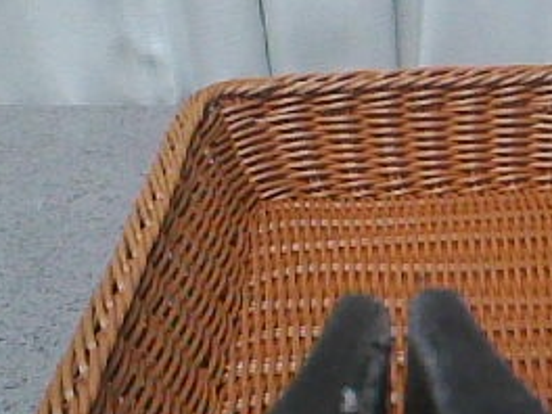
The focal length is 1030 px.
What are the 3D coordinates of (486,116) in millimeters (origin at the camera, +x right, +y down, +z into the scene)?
(106, -46, 510)

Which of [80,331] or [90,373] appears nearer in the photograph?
[90,373]

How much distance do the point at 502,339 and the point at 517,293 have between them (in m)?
0.035

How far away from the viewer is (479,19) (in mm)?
613

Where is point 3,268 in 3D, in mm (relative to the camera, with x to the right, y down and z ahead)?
(-127, 28, 511)

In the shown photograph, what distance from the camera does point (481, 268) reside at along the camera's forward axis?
17.75 inches

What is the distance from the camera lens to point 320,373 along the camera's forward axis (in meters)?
0.091

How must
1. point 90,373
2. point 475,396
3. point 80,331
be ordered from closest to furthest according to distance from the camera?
point 475,396 → point 90,373 → point 80,331

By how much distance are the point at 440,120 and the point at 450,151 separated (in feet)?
0.055

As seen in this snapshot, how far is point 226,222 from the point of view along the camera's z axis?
47.4 centimetres

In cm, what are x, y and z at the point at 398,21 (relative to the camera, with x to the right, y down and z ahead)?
(7.5, -11.5, 62.9)

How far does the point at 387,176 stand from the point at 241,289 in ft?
0.361

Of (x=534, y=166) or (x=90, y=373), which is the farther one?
(x=534, y=166)

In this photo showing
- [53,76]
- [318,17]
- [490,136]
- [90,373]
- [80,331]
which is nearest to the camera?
[90,373]

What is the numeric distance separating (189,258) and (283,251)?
0.221 feet

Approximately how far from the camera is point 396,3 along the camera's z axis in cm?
62.3

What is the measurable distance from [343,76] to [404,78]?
3.1cm

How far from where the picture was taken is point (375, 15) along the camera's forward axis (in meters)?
0.616

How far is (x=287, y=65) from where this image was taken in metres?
0.644

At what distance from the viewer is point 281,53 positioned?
0.639m

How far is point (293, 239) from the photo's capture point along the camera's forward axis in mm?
487

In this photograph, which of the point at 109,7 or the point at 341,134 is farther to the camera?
the point at 109,7

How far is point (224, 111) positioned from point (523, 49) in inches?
8.34
